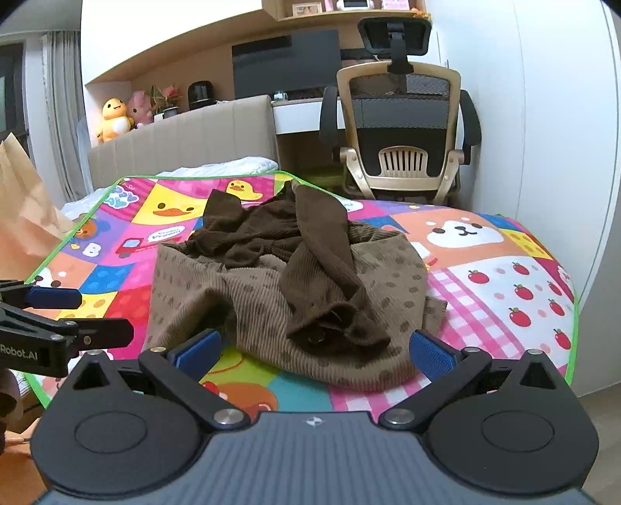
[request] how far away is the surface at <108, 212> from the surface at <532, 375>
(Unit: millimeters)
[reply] 802 millimetres
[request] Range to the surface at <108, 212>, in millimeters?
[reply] 581 millimetres
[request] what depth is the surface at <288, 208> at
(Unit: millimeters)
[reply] 474 millimetres
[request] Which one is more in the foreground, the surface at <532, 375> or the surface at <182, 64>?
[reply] the surface at <532, 375>
